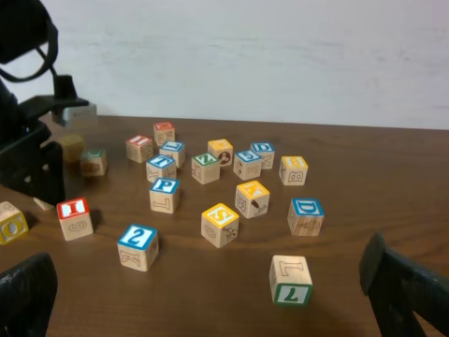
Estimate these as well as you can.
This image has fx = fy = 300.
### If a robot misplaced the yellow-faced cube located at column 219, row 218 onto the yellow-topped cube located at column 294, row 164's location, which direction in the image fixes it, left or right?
left

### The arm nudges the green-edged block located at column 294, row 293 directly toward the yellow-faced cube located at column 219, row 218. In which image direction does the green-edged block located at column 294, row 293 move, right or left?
left

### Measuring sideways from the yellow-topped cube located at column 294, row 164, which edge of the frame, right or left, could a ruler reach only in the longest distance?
left

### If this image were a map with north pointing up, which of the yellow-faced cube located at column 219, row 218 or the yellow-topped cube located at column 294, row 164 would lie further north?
the yellow-topped cube

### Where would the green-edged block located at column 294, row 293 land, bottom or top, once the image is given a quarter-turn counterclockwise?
top

